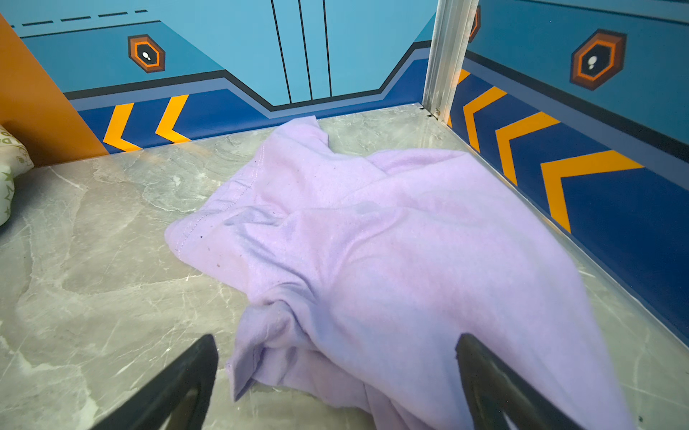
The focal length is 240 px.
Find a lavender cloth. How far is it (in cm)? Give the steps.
Position in the image: (373, 242)
Edge pixels: (165, 236), (598, 325)
Size in pixels = sqrt((598 - 165)^2 + (325 - 236)^2) = 442 px
Real size: about 32.6 cm
Distance from the camera = focal length * real size / size in pixels = 240 * 32.6 / 442 = 17.7 cm
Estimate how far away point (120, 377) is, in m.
0.167
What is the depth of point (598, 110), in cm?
23.2
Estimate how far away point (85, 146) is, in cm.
40.4
